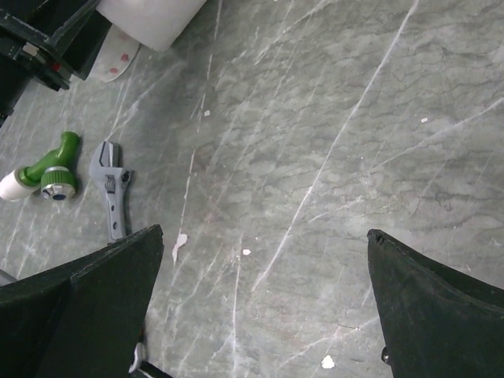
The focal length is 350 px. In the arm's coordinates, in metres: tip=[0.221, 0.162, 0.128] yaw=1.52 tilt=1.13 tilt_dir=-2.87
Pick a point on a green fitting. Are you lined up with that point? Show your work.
Green fitting: at (49, 172)
Going straight down, the gripper lands at: (362, 241)
Gap right in the picture ≈ -0.386 m
Gap up in the picture ≈ 0.089 m
Picture right, in the arm's axes = (cos(yaw), sin(yaw)) = (cos(1.52), sin(1.52)) = (0.051, 0.999)
Picture up, in the arm's axes = (-sin(yaw), cos(yaw)) = (-0.999, 0.051)
Move = gap right × picture right + gap up × picture up = -0.386 × (0.051, 0.999) + 0.089 × (-0.999, 0.051) = (-0.109, -0.381) m
Target = tip + move = (0.221, 0.162) + (-0.109, -0.381) = (0.112, -0.219) m
Length of the move = √((-0.109)² + (-0.381)²) = 0.396 m
Lined up (within 0.02 m)? 0.396 ≥ 0.02, so no
